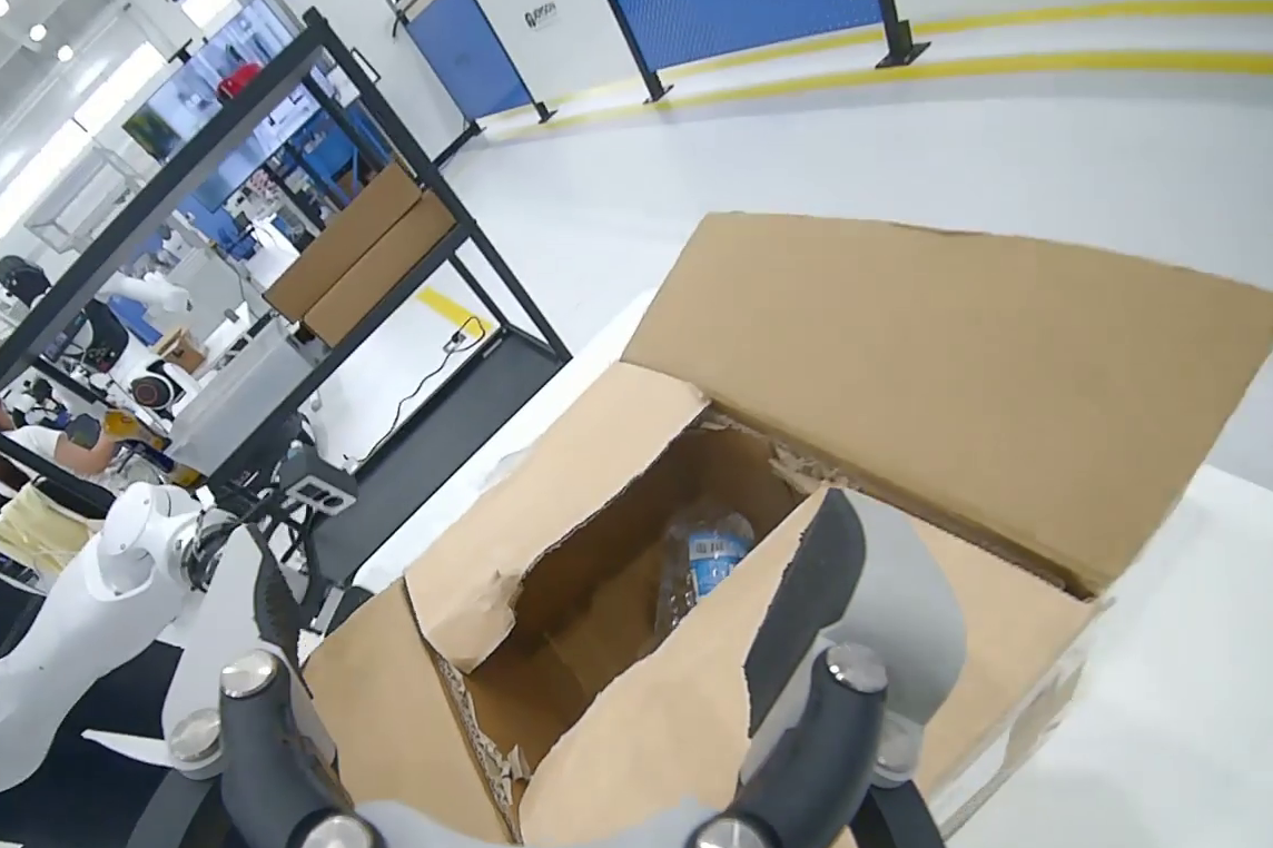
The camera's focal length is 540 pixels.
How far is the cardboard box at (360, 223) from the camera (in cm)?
85.2
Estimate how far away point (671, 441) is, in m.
0.322
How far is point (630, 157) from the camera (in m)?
2.504
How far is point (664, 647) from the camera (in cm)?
25.5
